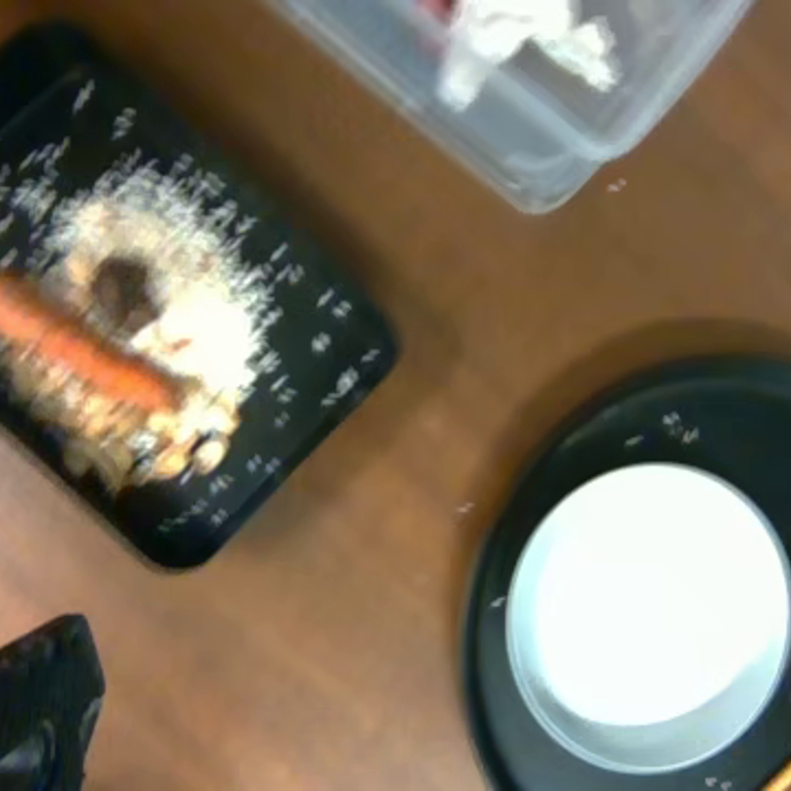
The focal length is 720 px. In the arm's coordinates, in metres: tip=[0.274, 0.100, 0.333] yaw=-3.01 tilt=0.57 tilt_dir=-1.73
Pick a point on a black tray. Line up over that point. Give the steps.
Black tray: pixel (47, 110)
Going straight down, the gripper lands at: (349, 500)
Gap right in the picture ~ -0.180 m
Gap up in the picture ~ 0.226 m
Picture right, in the arm's axes = (cos(yaw), sin(yaw)) = (cos(-3.01), sin(-3.01)) = (-0.991, -0.131)
Picture up, in the arm's axes = (-sin(yaw), cos(yaw)) = (0.131, -0.991)
Move = gap right * picture right + gap up * picture up = -0.180 * (-0.991, -0.131) + 0.226 * (0.131, -0.991) = (0.208, -0.200) m
Target = tip + move = (0.274, 0.100) + (0.208, -0.200) = (0.482, -0.100) m
Length of the move = sqrt(0.208**2 + (-0.200)**2) = 0.289 m
Lined up to begin with (within 0.02 m)? 0.289 >= 0.02, so no
